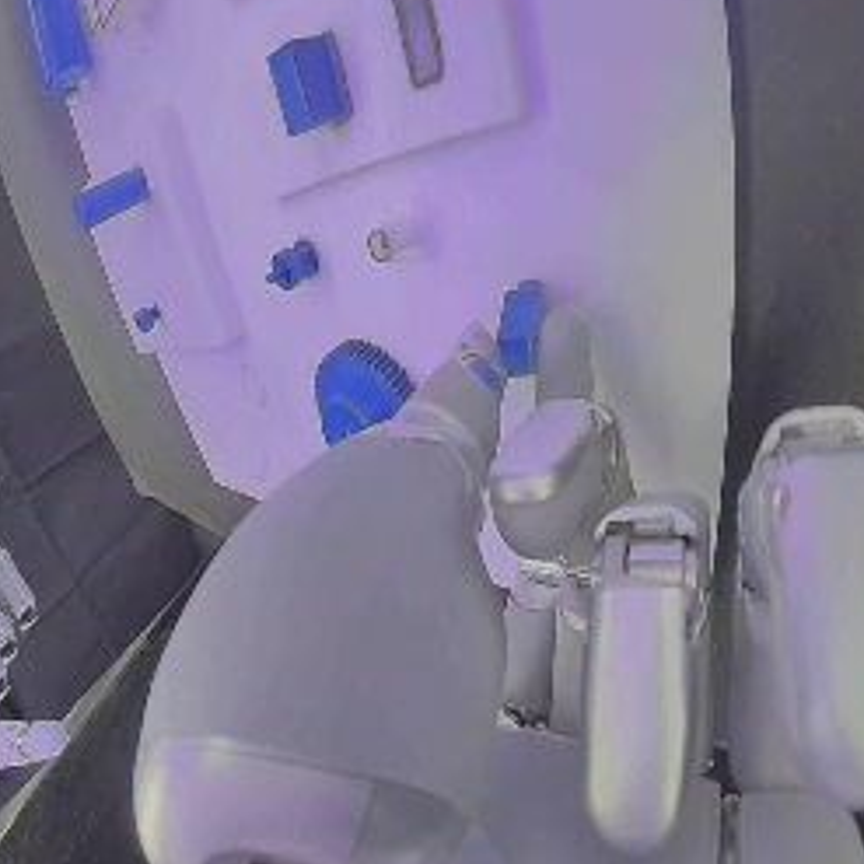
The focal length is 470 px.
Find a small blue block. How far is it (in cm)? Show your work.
Position in the image: (313, 96)
Endpoints: (298, 39), (321, 123)
Apparent span = √((321 − 298)² + (123 − 39)²) = 87 px
Actual span ≈ 2.2 cm
Depth = focal length × actual span / apparent span = 470 × 2.2 / 87 = 11.9 cm
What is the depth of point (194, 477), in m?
0.430
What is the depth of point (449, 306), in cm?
15.9
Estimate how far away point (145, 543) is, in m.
1.122
